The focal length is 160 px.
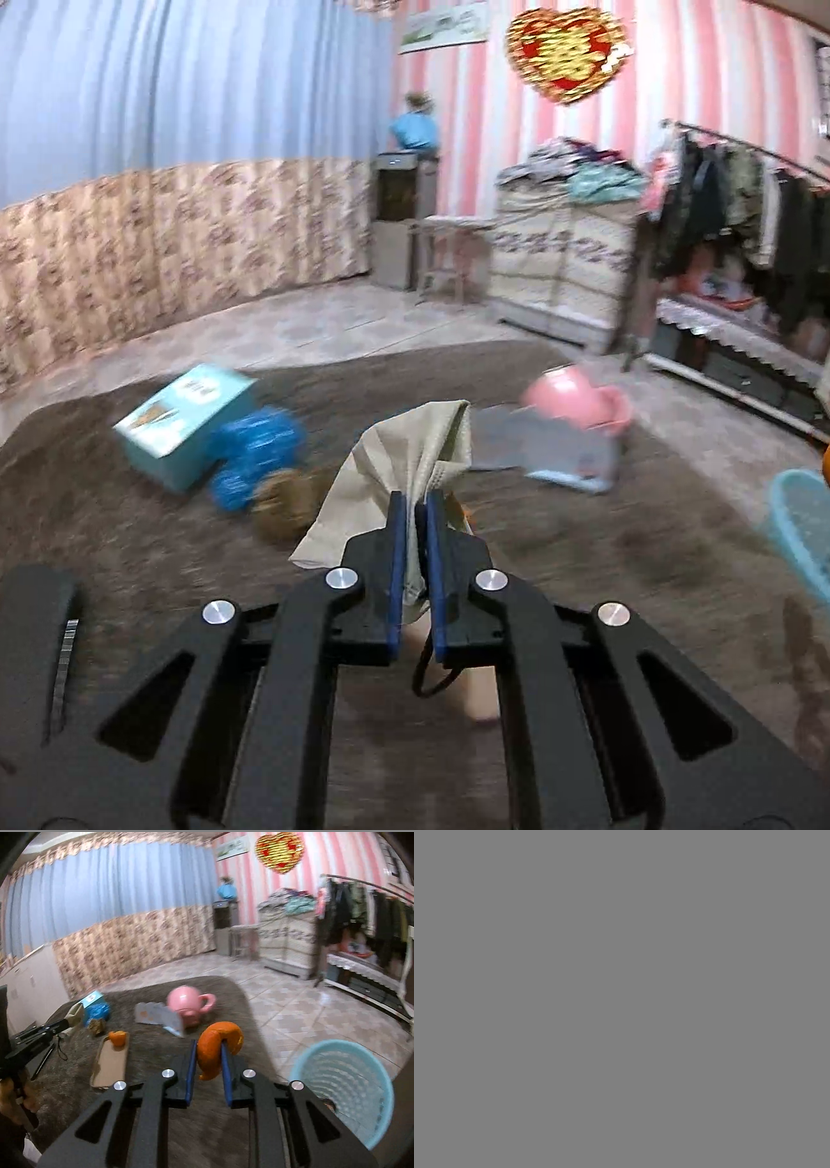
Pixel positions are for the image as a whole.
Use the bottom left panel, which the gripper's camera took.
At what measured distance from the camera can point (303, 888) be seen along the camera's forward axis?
1508mm

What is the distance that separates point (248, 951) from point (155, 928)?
1.601m

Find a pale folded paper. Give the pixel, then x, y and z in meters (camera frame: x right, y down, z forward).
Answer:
(160, 1017), at (-0.107, 0.035, 0.351)

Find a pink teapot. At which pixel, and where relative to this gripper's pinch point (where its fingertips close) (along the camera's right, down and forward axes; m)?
(190, 1002), offset (-0.037, -0.034, 0.200)

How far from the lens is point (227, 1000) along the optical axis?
42.3cm

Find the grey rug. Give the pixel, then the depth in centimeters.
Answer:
(151, 1056), 27.6 centimeters

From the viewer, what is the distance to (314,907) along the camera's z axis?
4.065 feet

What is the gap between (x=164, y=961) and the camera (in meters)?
2.687

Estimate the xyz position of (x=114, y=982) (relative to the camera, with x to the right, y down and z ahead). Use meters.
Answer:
(-1.458, -0.298, 2.188)

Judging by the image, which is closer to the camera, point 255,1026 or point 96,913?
point 255,1026

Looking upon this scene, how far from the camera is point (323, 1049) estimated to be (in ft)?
0.835

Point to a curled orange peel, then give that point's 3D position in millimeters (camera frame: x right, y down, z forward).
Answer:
[219, 1044], at (8, 30, 108)

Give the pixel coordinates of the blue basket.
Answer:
(344,1088)

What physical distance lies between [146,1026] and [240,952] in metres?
2.579

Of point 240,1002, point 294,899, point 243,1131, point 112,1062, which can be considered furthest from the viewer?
point 294,899

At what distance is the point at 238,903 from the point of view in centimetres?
247.0

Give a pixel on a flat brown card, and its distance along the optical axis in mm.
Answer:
(111, 1064), 254 mm

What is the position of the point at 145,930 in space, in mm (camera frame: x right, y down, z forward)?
(-1020, -1146, 2246)

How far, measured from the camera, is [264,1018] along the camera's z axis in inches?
46.36

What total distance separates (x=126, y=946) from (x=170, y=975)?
89.5 centimetres

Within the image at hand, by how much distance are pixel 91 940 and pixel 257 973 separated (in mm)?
2405

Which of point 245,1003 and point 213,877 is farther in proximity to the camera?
point 213,877

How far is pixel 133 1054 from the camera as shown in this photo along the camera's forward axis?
0.922 ft
